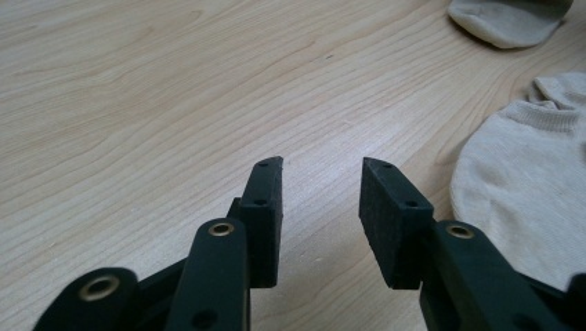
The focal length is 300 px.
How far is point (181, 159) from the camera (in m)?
0.17
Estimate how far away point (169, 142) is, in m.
0.18
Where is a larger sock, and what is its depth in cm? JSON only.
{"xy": [510, 186], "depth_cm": 15.7}
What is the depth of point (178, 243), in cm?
14.3
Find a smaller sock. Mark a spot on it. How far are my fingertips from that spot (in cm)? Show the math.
Where the fingertips would meet: pixel (318, 185), depth ≈ 11.4 cm
Smaller sock: pixel (507, 21), depth ≈ 24.1 cm
Ahead = object depth - fingertip depth = 24.1 - 11.4 = 12.7 cm
Right of the fingertips ≈ 16.5 cm
Down from the fingertips ≈ -12.5 cm
Straight-line distance = √(ahead² + right² + down²) = √(12.7² + 16.5² + (-12.5)²) = 24.3 cm
